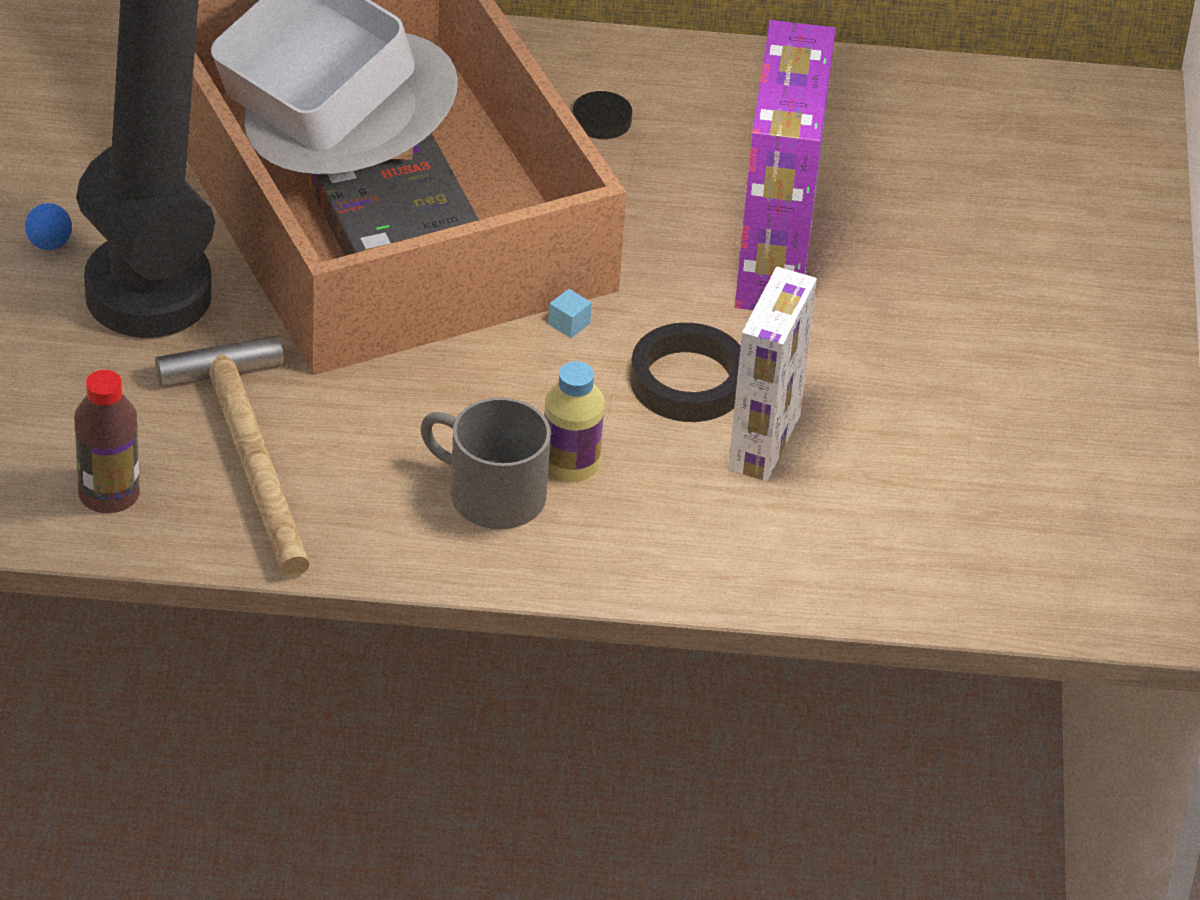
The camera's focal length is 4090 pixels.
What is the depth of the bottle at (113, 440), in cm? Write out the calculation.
Real size ≈ 5.2 cm
Endpoints: (75, 442), (137, 440)
Size in the image = √((137 - 75)² + (442 - 440)²) = 62 px
Depth = focal length · real size / size in the image = 4090 · 5.2 / 62 = 343.0 cm
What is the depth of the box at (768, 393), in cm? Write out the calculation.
Real size ≈ 18.8 cm
Endpoints: (758, 478), (783, 269)
Size in the image = √((783 - 758)² + (478 - 269)²) = 210 px
Depth = focal length · real size / size in the image = 4090 · 18.8 / 210 = 366.2 cm
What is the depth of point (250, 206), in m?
3.667
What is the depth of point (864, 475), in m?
3.573
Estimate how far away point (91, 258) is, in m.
3.669
